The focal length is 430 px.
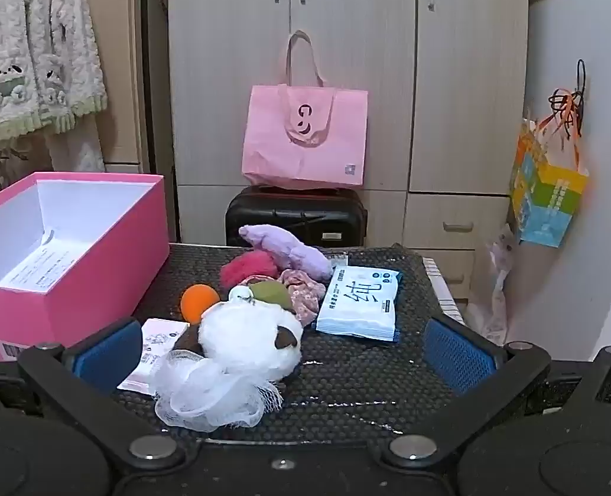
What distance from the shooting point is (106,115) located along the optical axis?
4.315ft

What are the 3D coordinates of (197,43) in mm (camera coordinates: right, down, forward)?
(-298, -570, 1110)

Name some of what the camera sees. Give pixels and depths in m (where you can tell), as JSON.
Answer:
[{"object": "black suitcase", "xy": [298, 217], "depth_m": 1.085}, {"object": "white plush toy", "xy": [250, 335], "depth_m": 0.339}, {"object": "white mesh bath pouf", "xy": [212, 394]}, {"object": "purple plush", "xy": [289, 249], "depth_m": 0.487}, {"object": "red puff", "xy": [249, 267], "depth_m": 0.466}, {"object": "orange ball", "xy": [198, 302]}]

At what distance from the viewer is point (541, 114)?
99.1 centimetres

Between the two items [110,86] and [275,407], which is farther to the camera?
[110,86]

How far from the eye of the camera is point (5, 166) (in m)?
1.348

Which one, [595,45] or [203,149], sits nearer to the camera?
[595,45]

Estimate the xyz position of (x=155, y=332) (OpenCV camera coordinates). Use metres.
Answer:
(-0.139, 0.080, 0.390)

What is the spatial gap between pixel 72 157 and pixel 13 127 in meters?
0.350

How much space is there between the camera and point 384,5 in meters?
1.046

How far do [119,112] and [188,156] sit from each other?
12.61 inches

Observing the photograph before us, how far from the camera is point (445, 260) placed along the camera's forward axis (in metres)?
1.374

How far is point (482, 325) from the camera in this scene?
1.307m

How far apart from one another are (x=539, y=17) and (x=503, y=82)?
0.236 metres

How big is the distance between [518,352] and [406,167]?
1209mm

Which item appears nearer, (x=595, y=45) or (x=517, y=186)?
(x=595, y=45)

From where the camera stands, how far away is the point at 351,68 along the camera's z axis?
1128 mm

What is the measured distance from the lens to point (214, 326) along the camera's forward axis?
34.6 cm
